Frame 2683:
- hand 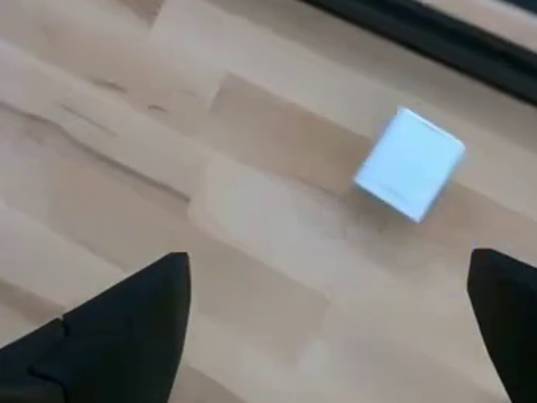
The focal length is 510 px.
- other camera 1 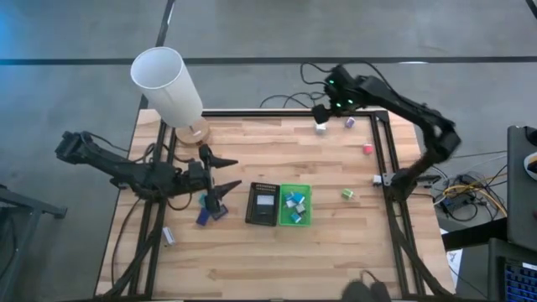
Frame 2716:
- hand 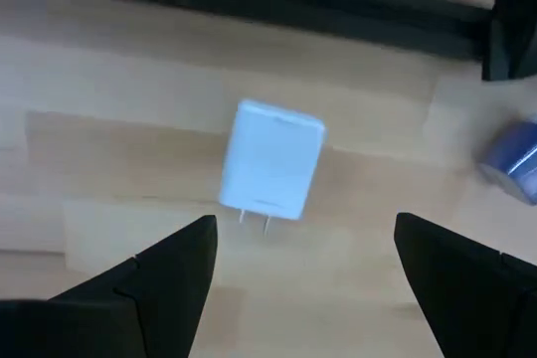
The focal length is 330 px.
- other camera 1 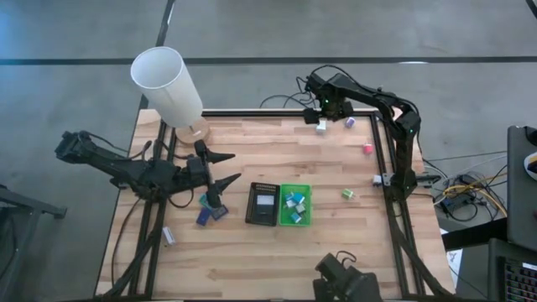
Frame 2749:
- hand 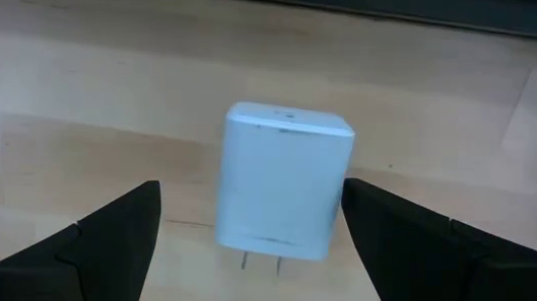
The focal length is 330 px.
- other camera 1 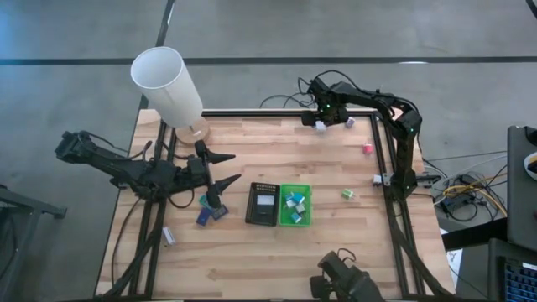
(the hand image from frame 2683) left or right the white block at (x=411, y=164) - right
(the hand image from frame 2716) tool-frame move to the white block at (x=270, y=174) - left: 0.017 m, up: 0.008 m, forward: 0.034 m
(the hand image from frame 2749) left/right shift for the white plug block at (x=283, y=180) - right: 0.006 m
